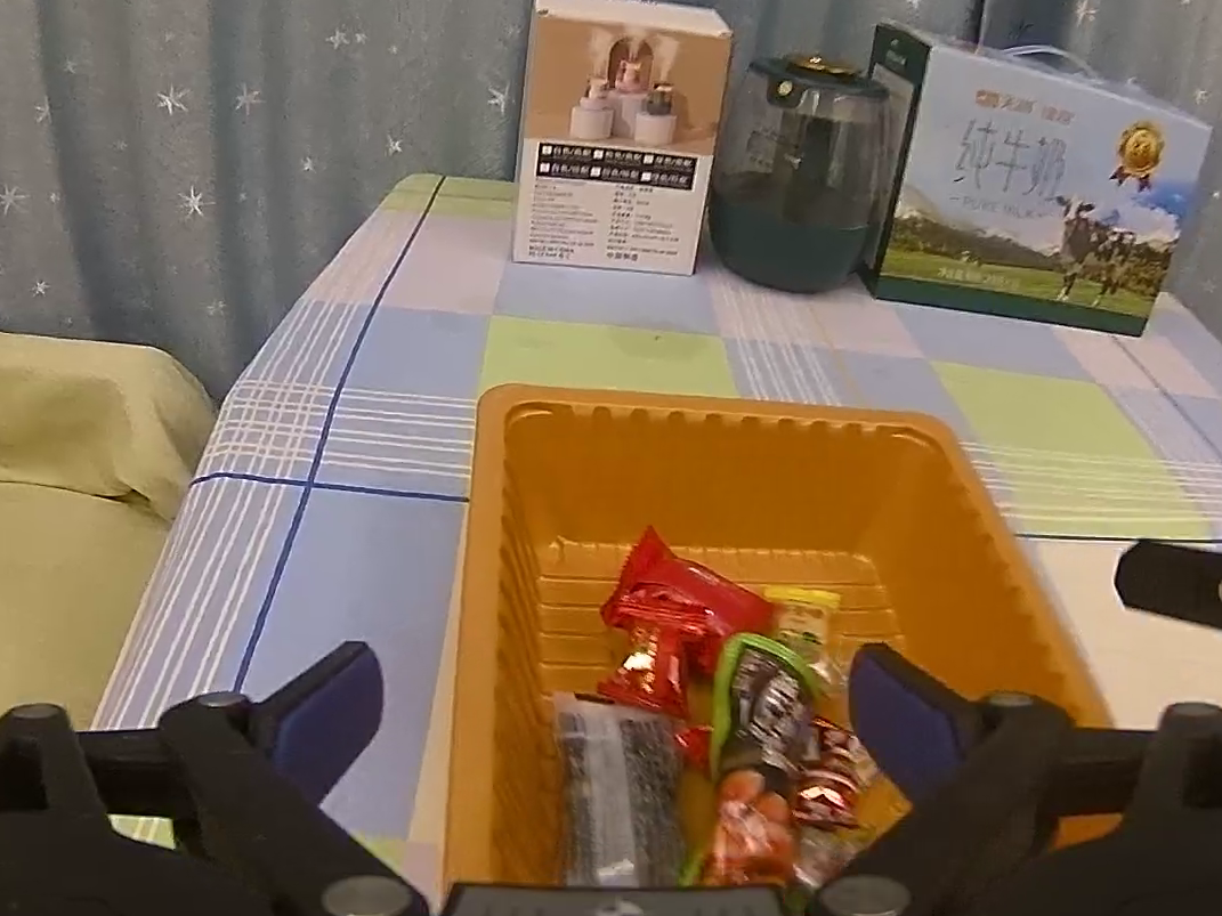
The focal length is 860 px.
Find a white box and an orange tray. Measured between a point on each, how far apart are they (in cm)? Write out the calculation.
White box: pixel (623, 79), depth ≈ 53.7 cm
Orange tray: pixel (870, 505), depth ≈ 38.8 cm
Difference across the image ≈ 29.8 cm
Depth difference = 53.7 - 38.8 = 14.9 cm
Total distance = √(difference across the image² + depth difference²) = √(29.8² + 14.9²) = 33.3 cm
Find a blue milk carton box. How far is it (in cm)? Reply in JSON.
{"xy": [1041, 192], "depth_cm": 58.6}
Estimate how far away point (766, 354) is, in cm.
54.4
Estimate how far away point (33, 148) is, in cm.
76.8
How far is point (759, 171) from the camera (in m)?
0.577
